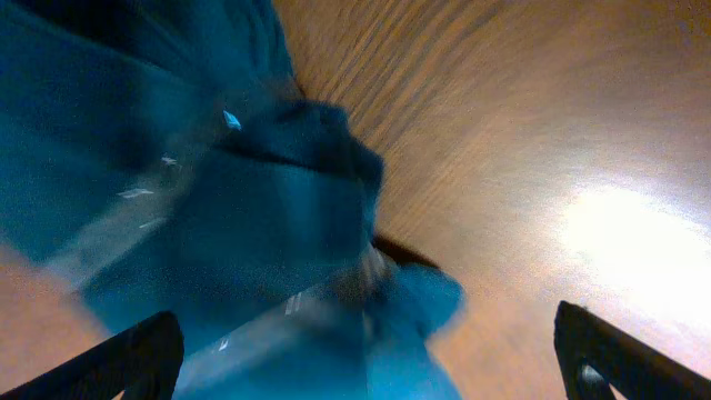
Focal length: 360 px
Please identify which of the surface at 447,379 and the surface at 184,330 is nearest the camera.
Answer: The surface at 184,330.
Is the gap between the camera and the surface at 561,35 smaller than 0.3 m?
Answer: Yes.
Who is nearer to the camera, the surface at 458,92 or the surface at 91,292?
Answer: The surface at 458,92.
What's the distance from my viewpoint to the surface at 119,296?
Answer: 0.183 m.
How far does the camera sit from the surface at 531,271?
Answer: 0.163 m.
